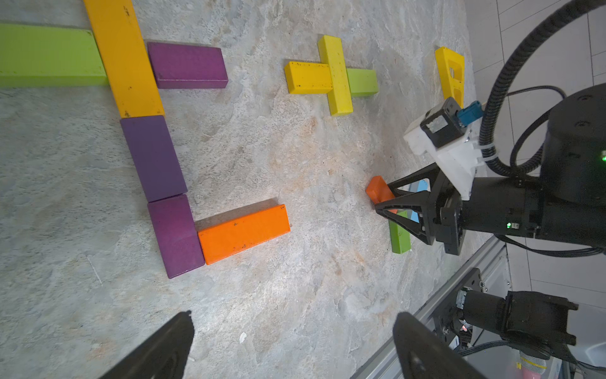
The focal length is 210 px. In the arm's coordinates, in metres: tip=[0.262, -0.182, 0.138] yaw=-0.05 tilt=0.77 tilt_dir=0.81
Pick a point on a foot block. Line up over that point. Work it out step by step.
Foot block: at (146, 130)
Spot straight below the gripper: (224, 266)
Offset right in the picture ≈ -0.065 m
Offset up in the picture ≈ 0.104 m
Picture right, in the arm's axes = (cos(yaw), sin(yaw)) = (cos(-0.05), sin(-0.05)) = (0.999, -0.050)
Picture up, in the arm's axes = (-sin(yaw), cos(yaw)) = (0.050, 0.999)
Move = offset right * picture right + offset up * picture up = -0.065 * (0.999, -0.050) + 0.104 * (0.050, 0.999) = (-0.060, 0.107) m
Goal = tip + move = (0.262, -0.182) + (-0.060, 0.107) = (0.202, -0.075) m
Distance to move = sqrt((-0.060)^2 + 0.107^2) = 0.123 m
Lined up before the move (within 0.02 m)? 0.123 >= 0.02, so no
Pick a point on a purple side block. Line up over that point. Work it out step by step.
Purple side block: at (186, 66)
Spot straight below the gripper: (224, 266)
Offset right in the picture ≈ -0.040 m
Offset up in the picture ≈ 0.160 m
Picture right, in the arm's axes = (cos(yaw), sin(yaw)) = (cos(-0.05), sin(-0.05)) = (0.999, -0.050)
Picture up, in the arm's axes = (-sin(yaw), cos(yaw)) = (0.050, 0.999)
Move = offset right * picture right + offset up * picture up = -0.040 * (0.999, -0.050) + 0.160 * (0.050, 0.999) = (-0.032, 0.162) m
Goal = tip + move = (0.262, -0.182) + (-0.032, 0.162) = (0.230, -0.020) m
Distance to move = sqrt((-0.032)^2 + 0.162^2) = 0.165 m
Lined up before the move (within 0.02 m)? 0.165 >= 0.02, so no
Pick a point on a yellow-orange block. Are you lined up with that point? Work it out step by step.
Yellow-orange block: at (112, 16)
Spot straight below the gripper: (224, 266)
Offset right in the picture ≈ -0.088 m
Offset up in the picture ≈ 0.178 m
Picture right, in the arm's axes = (cos(yaw), sin(yaw)) = (cos(-0.05), sin(-0.05)) = (0.999, -0.050)
Picture up, in the arm's axes = (-sin(yaw), cos(yaw)) = (0.050, 0.999)
Move = offset right * picture right + offset up * picture up = -0.088 * (0.999, -0.050) + 0.178 * (0.050, 0.999) = (-0.079, 0.182) m
Goal = tip + move = (0.262, -0.182) + (-0.079, 0.182) = (0.183, 0.000) m
Distance to move = sqrt((-0.079)^2 + 0.182^2) = 0.198 m
Lined up (within 0.02 m)? 0.198 >= 0.02, so no
